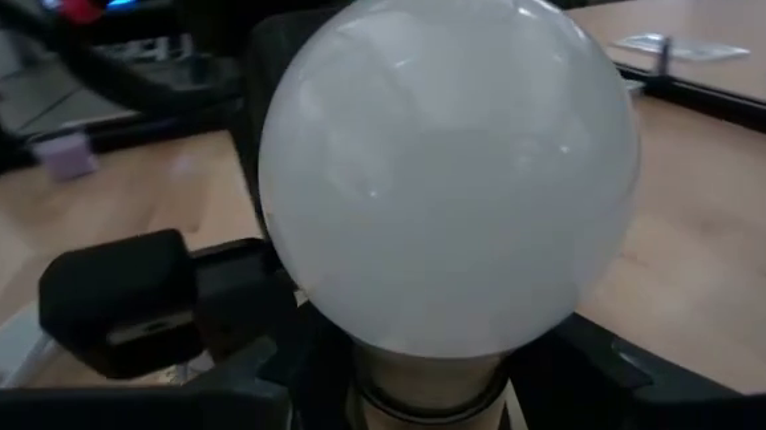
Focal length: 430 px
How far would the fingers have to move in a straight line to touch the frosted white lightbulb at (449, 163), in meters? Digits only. 0.06
